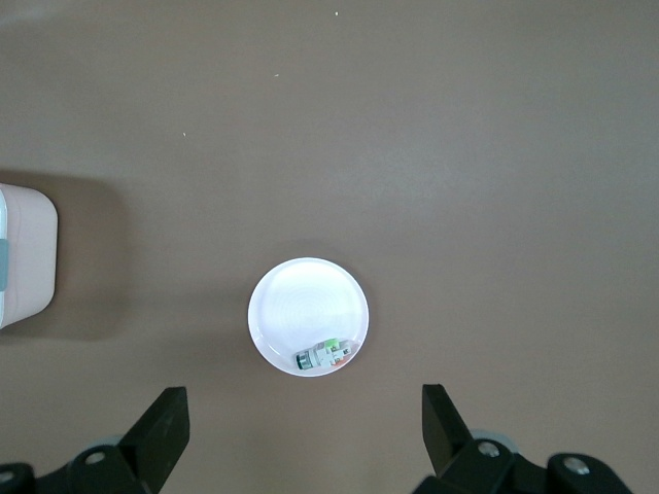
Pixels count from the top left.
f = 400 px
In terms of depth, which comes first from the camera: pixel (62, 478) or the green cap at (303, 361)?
Pixel (62, 478).

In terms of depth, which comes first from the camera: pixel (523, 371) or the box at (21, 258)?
The box at (21, 258).

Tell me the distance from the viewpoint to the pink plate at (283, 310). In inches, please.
24.4 inches.

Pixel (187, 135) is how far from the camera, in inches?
24.0 inches.

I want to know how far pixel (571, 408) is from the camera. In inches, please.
24.7 inches.

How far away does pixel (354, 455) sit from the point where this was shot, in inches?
25.1 inches.

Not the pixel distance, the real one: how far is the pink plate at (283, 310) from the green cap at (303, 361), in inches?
3.3 inches.

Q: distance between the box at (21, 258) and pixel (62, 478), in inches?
22.0 inches.

